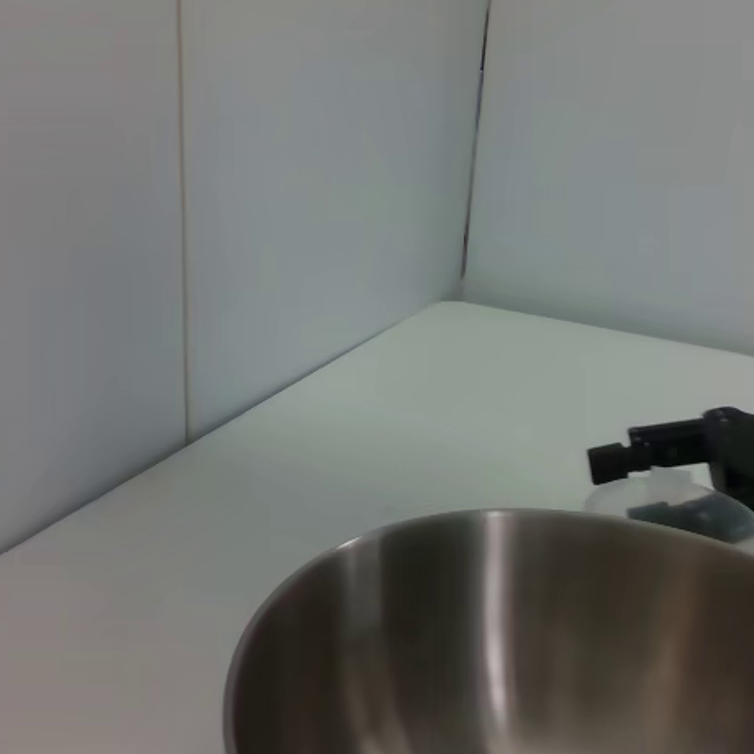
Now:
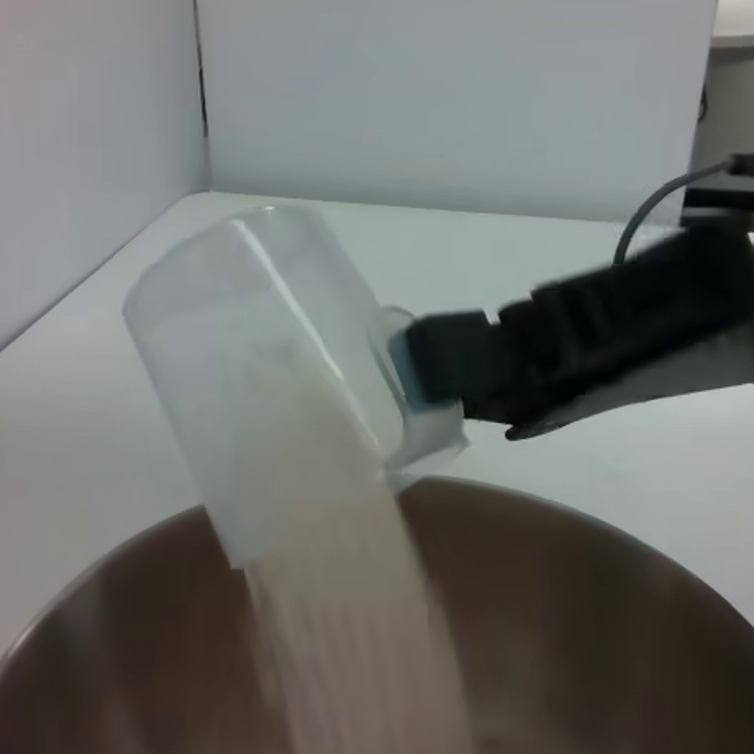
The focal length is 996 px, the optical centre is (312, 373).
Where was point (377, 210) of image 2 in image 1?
[623, 336]
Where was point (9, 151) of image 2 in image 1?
[300, 232]
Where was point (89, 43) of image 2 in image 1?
[380, 152]
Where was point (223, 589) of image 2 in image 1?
[455, 600]
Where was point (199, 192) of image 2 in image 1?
[450, 300]
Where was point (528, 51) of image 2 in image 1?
out of view
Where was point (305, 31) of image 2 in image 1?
[575, 165]
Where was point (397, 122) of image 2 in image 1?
[654, 255]
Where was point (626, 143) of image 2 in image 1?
out of view
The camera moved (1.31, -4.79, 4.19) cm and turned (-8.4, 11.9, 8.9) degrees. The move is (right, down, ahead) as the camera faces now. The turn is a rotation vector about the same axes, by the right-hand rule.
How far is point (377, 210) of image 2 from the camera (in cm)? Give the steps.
In image 1: (623, 336)
Lens distortion: small
Without the rotation = (623, 336) rotated by (8.4, -11.9, -8.9) degrees = (391, 161)
Shift in y = 161 - 210 = -49 px
Pixels from centre = 161 - 373 = -212 px
Depth = (focal length * move down - pixels from centre * move ahead) / shift = (996 * (-4.79) - (-212) * 4.19) / (-49) = (-4770.84 - (-888.28)) / (-49) = -3882.56 / (-49) = 79.2 cm
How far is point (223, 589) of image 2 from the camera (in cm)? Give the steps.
In image 1: (455, 600)
Lens distortion: small
Without the rotation = (455, 600) rotated by (8.4, -11.9, -8.9) degrees = (268, 441)
Shift in y = 441 - 589 = -148 px
Pixels from centre = 441 - 373 = 68 px
Depth = (focal length * move down - pixels from centre * move ahead) / shift = (996 * (-4.79) - 68 * 4.19) / (-148) = (-4770.84 - 284.92) / (-148) = -5055.76 / (-148) = 34.2 cm
